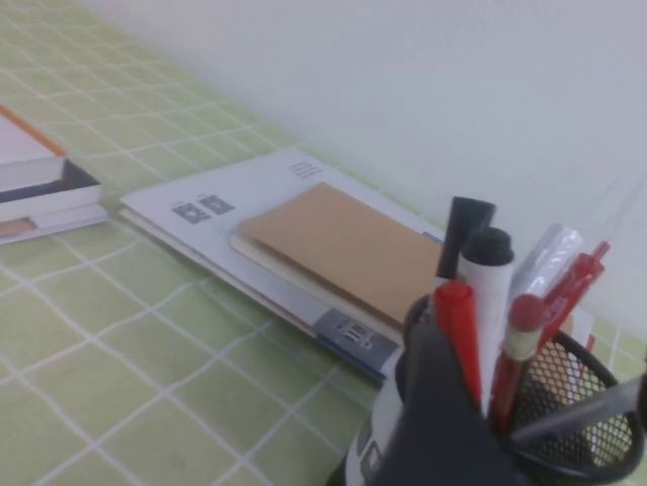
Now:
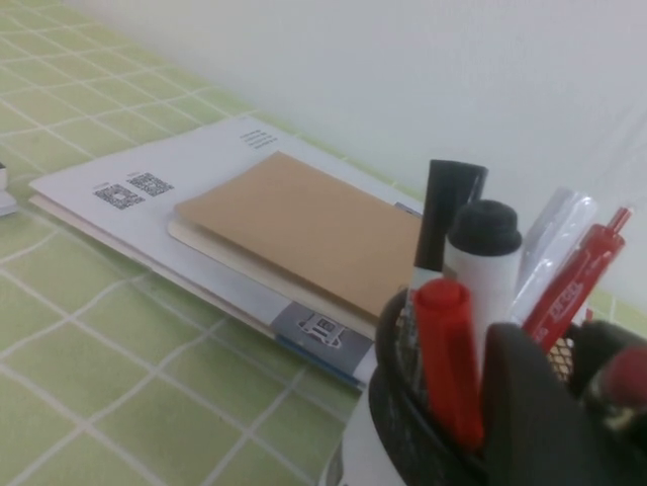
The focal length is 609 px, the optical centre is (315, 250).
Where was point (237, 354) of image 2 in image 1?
[283, 349]
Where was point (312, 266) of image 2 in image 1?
[350, 280]
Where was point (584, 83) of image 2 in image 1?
[598, 135]
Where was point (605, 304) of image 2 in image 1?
[611, 335]
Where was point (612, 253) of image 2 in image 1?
[592, 276]
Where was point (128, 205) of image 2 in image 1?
[199, 220]
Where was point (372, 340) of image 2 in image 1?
[398, 345]
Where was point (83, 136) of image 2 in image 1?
[157, 160]
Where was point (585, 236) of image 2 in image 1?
[573, 261]
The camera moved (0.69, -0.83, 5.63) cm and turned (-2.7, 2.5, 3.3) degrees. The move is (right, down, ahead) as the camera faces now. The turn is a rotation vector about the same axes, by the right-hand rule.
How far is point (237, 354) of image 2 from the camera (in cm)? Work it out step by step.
Same point in image 1: (283, 349)
Lens distortion: small
With the camera's turn undone = (283, 349) rotated by (2.7, -2.5, -3.3) degrees = (262, 322)
Disparity in y = 322 - 354 = -32 px
Pixels from centre = 322 - 250 = 72 px
Depth = (focal length * move down - pixels from centre * move ahead) / disparity = (609 * (-0.83) - 72 * 5.63) / (-32) = (-505.47 - 405.36) / (-32) = -910.83 / (-32) = 28.5 cm
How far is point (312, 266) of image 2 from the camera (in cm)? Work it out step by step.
Same point in image 1: (350, 280)
Lens distortion: small
With the camera's turn undone = (350, 280) rotated by (2.7, -2.5, -3.3) degrees = (324, 250)
Disparity in y = 250 - 266 = -16 px
Pixels from centre = 250 - 250 = 0 px
Depth = (focal length * move down - pixels from centre * move ahead) / disparity = (609 * (-0.83) - 0 * 5.63) / (-16) = (-505.47 - 0) / (-16) = -505.47 / (-16) = 31.6 cm
